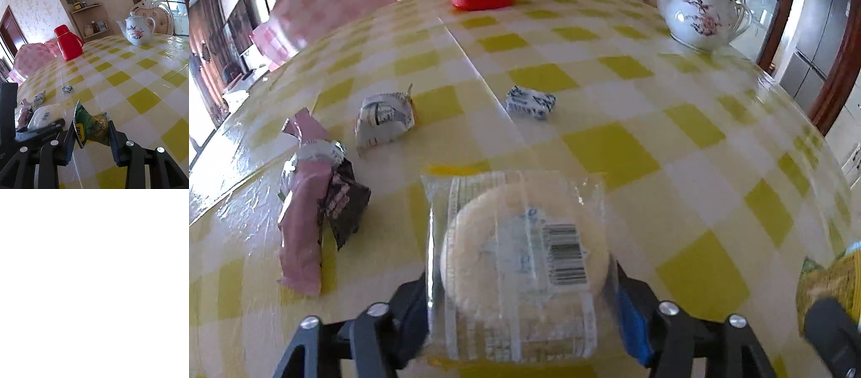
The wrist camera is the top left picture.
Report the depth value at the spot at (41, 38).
Around 125.0 centimetres.

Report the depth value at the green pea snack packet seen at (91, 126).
Around 10.3 centimetres.

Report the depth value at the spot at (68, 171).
Around 13.4 centimetres.

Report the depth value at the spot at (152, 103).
Around 17.9 centimetres.

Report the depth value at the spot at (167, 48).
Around 31.9 centimetres.

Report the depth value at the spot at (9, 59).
Around 206.3 centimetres.

